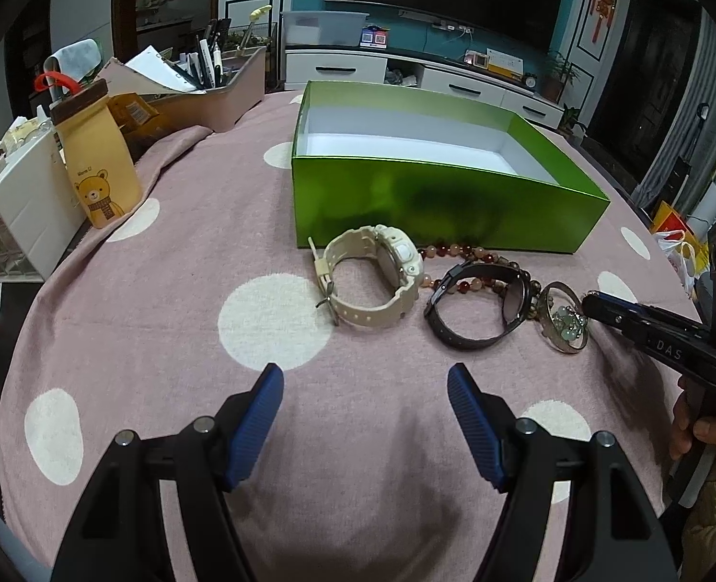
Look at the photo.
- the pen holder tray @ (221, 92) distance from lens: 28.5 cm
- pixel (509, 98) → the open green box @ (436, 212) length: 210.6 cm
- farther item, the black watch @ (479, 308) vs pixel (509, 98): Pixel (509, 98)
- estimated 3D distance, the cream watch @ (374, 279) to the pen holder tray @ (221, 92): 32.2 cm
